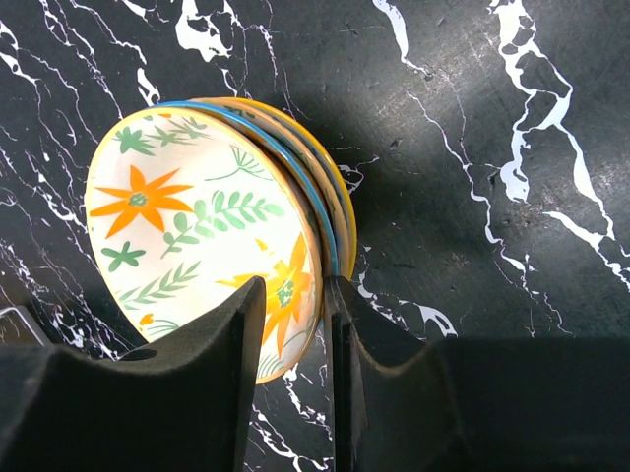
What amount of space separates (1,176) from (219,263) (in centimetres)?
25.8

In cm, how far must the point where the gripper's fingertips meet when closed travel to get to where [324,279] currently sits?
1.2

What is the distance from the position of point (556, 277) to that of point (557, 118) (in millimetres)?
79

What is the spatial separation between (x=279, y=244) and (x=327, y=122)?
0.072m

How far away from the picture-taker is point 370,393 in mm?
68

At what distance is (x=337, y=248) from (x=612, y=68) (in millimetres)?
139

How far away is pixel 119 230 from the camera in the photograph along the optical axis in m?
0.186

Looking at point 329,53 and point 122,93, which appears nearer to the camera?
point 329,53

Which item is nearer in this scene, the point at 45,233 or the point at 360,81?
the point at 360,81

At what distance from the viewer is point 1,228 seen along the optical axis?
35.5cm

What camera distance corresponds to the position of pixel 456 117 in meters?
0.189

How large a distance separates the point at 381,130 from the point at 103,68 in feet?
0.631

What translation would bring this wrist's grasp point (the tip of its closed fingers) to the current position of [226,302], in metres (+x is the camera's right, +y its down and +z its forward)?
(-0.018, 0.001, -0.038)

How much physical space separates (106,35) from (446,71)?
213 mm

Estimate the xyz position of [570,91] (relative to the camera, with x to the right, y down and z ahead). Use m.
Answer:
(0.113, -0.065, 0.169)

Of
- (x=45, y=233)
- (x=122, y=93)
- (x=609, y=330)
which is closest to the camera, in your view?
(x=609, y=330)

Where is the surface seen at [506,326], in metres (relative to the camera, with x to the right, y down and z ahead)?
(0.106, 0.048, 0.213)

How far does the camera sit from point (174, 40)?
23.1cm

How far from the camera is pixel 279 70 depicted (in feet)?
0.701

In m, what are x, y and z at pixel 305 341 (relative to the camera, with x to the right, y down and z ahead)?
(-0.004, 0.042, 0.159)

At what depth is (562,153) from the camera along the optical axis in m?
0.178

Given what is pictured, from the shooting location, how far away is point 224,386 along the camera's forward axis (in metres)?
0.090

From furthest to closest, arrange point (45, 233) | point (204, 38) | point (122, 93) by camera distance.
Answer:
point (45, 233) → point (122, 93) → point (204, 38)

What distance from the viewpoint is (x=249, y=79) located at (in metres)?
0.221

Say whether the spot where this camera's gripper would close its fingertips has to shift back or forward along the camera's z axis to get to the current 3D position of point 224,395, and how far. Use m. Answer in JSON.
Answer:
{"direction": "back", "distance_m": 0.060}

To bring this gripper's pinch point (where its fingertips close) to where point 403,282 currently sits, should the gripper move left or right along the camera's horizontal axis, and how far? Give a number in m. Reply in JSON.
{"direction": "right", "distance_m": 0.059}
